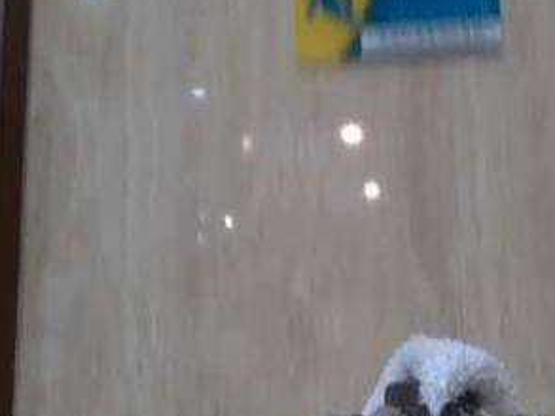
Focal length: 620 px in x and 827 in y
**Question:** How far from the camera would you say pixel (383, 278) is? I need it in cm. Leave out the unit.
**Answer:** 31.8

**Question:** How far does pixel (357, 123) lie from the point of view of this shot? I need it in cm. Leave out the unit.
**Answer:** 33.4

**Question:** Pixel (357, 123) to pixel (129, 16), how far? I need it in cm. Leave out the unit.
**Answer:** 14.1

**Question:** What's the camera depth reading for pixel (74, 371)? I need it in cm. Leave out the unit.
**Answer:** 34.9

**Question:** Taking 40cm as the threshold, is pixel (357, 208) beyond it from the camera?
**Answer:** no

